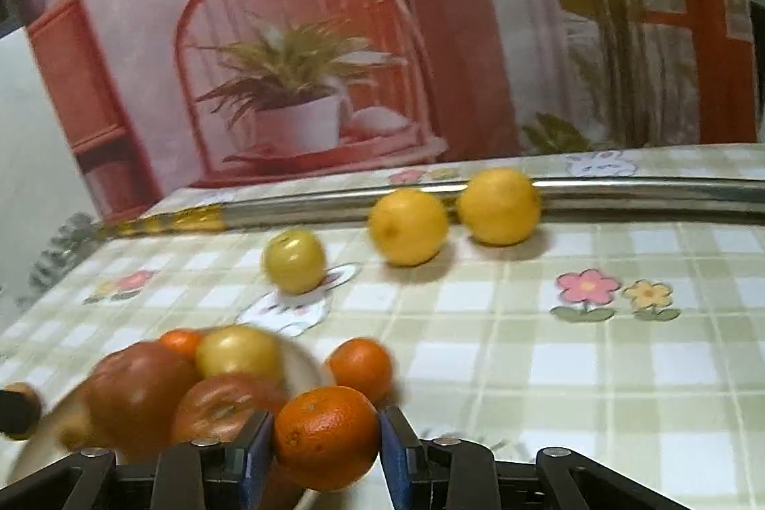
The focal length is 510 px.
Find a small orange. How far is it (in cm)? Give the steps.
Location: (361, 365)
Edge pixels: (333, 350), (395, 384)
Apparent span = √((395 - 333)² + (384 - 350)²) = 71 px
Physical span ≈ 3.6 cm
Depth = focal length × physical span / apparent span = 510 × 3.6 / 71 = 25.9 cm
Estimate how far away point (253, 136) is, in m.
0.819
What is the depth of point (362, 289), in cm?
36.1
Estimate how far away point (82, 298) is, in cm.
50.0
